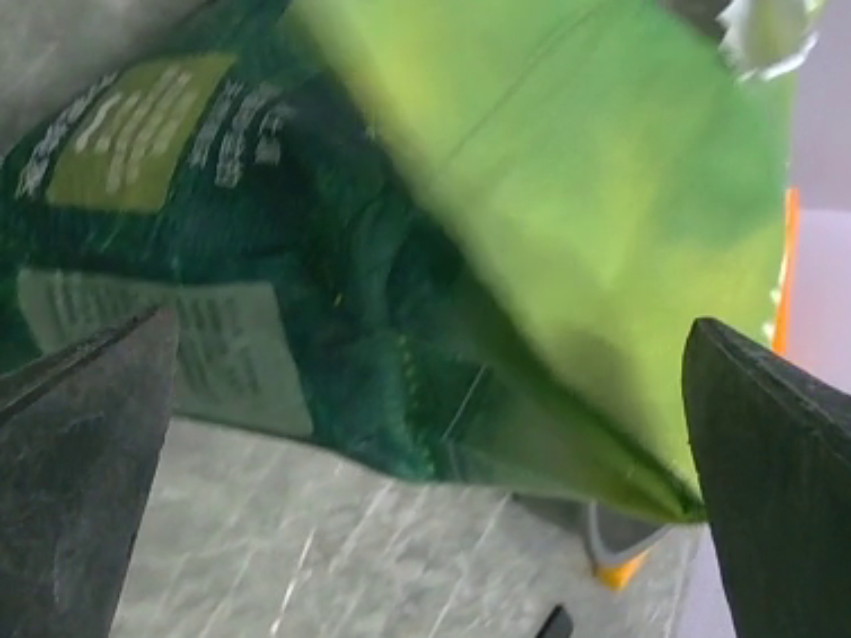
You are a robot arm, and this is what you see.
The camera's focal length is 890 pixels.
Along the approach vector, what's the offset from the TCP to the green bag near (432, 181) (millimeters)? 15 mm
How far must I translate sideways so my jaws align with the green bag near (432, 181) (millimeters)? 1 mm to the right
